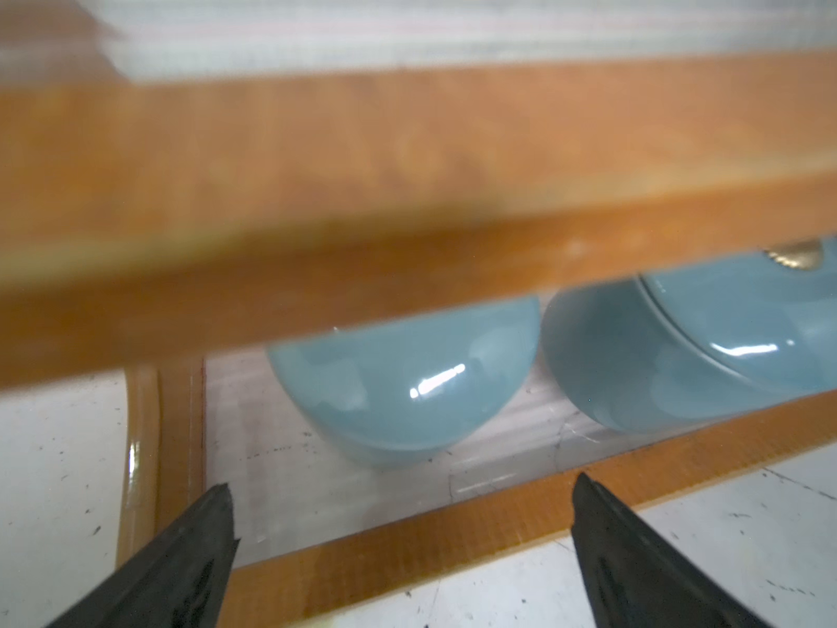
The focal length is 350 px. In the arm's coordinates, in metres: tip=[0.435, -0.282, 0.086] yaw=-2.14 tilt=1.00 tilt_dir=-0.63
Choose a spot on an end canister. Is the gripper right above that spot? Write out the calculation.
End canister: pixel (400, 391)
Going straight down, the gripper lands at: (391, 512)
Error right in the picture ≈ -0.004 m
Error up in the picture ≈ 0.019 m
Picture right, in the arm's axes = (cos(yaw), sin(yaw)) = (cos(-2.14), sin(-2.14)) = (-0.539, -0.842)
Picture up, in the arm's axes = (-sin(yaw), cos(yaw)) = (0.842, -0.539)
Move = error right × picture right + error up × picture up = -0.004 × (-0.539, -0.842) + 0.019 × (0.842, -0.539) = (0.018, -0.007) m
Goal = tip + move = (0.435, -0.282) + (0.018, -0.007) = (0.453, -0.289) m
Distance to move = √(0.018² + (-0.007)²) = 0.019 m
Lined up (within 0.02 m)? 0.019 < 0.02, so yes
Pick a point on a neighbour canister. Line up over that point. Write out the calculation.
Neighbour canister: pixel (698, 354)
Going straight down, the gripper lands at: (391, 512)
Error right in the picture ≈ 0.081 m
Error up in the picture ≈ 0.034 m
Picture right, in the arm's axes = (cos(yaw), sin(yaw)) = (cos(-2.14), sin(-2.14)) = (-0.539, -0.842)
Picture up, in the arm's axes = (-sin(yaw), cos(yaw)) = (0.842, -0.539)
Move = error right × picture right + error up × picture up = 0.081 × (-0.539, -0.842) + 0.034 × (0.842, -0.539) = (-0.015, -0.087) m
Goal = tip + move = (0.435, -0.282) + (-0.015, -0.087) = (0.420, -0.369) m
Distance to move = √((-0.015)² + (-0.087)²) = 0.088 m
Already lined up (within 0.02 m)? 0.088 ≥ 0.02, so no
